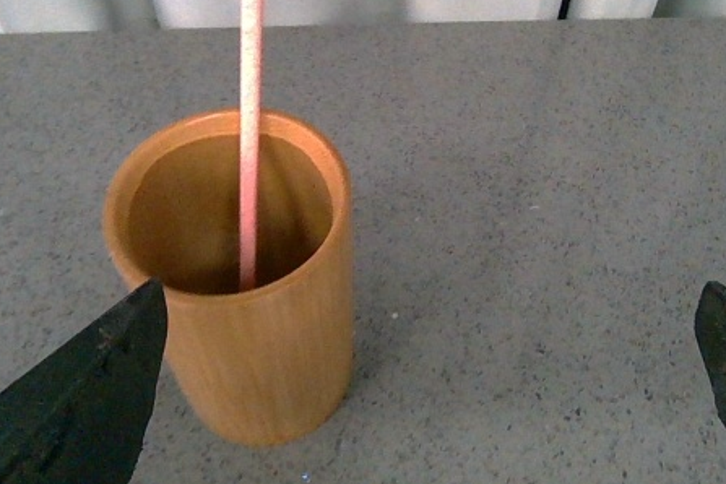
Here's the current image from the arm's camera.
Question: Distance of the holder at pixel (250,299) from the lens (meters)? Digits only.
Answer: 0.185

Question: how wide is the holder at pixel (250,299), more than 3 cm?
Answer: yes

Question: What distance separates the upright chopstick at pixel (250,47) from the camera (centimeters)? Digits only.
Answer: 22.3

